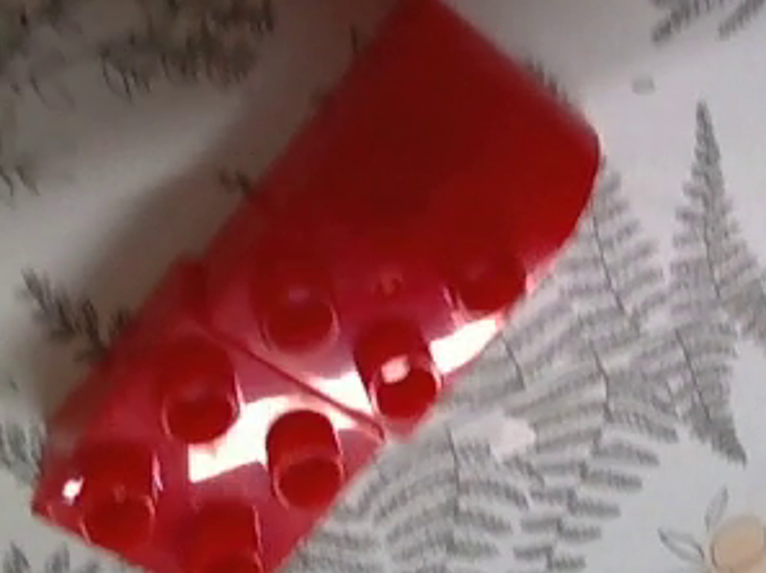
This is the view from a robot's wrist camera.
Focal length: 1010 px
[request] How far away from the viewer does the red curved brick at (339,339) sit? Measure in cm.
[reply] Maybe 12.1cm.
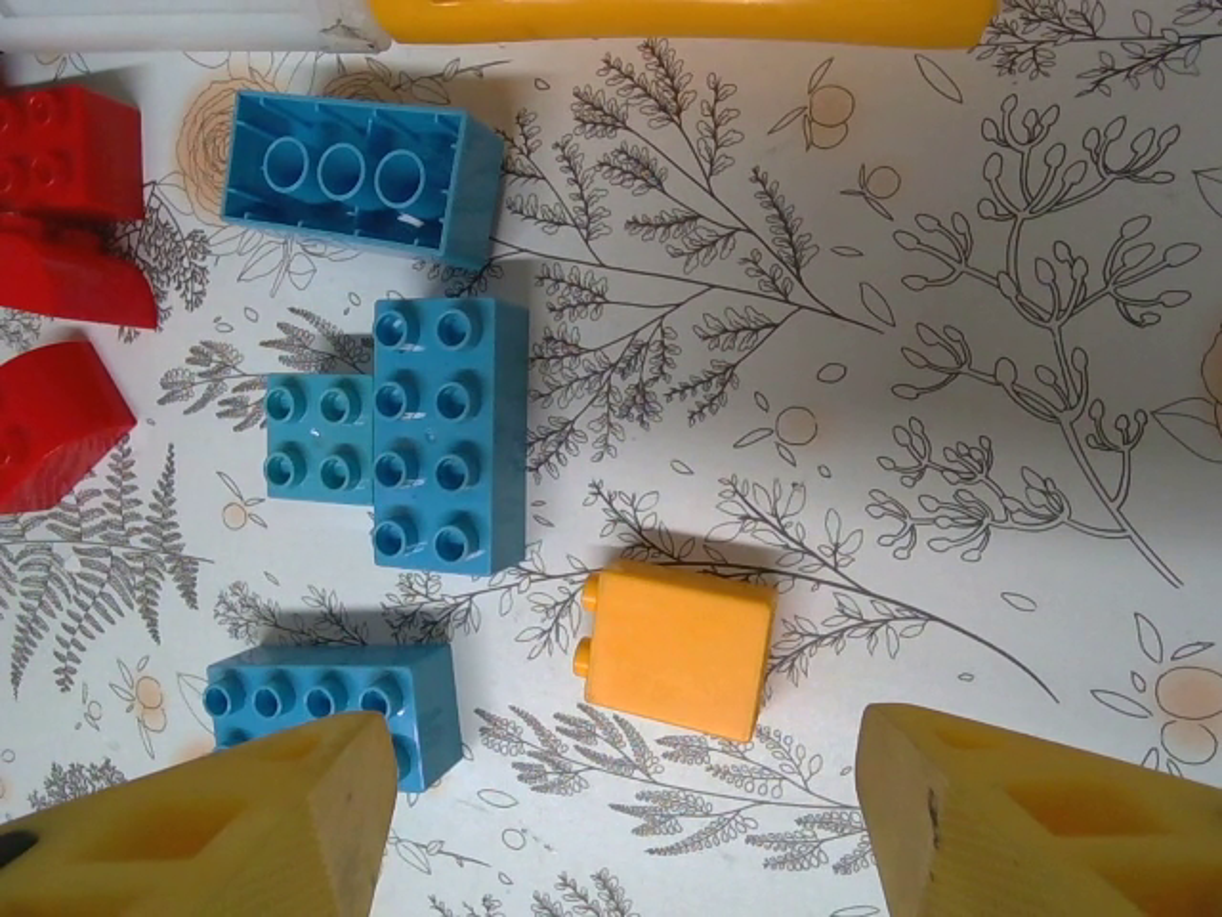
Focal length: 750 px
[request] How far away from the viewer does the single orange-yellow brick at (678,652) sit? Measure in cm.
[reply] Maybe 16.2cm.
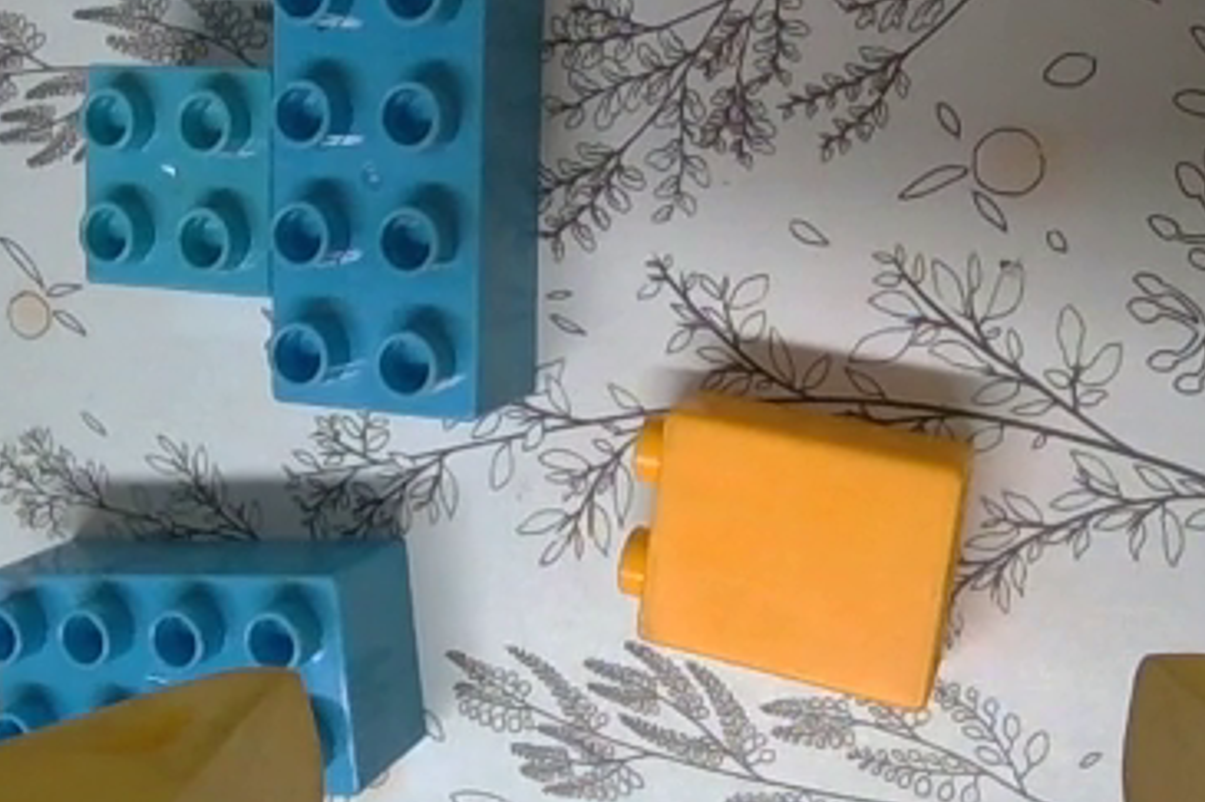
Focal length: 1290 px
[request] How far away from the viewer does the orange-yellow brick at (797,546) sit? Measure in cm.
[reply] Maybe 16.1cm.
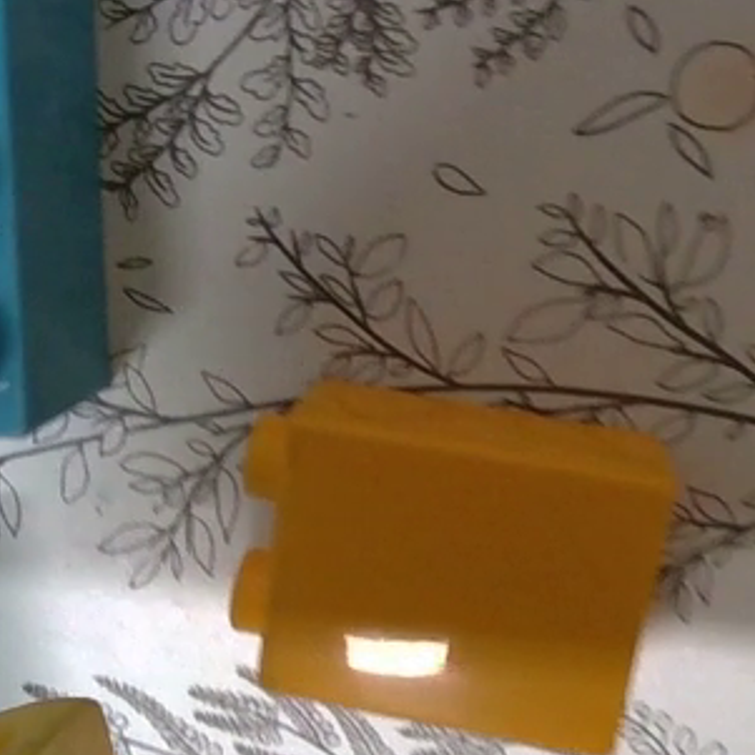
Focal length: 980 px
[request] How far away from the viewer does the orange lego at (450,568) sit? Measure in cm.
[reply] Maybe 9.7cm.
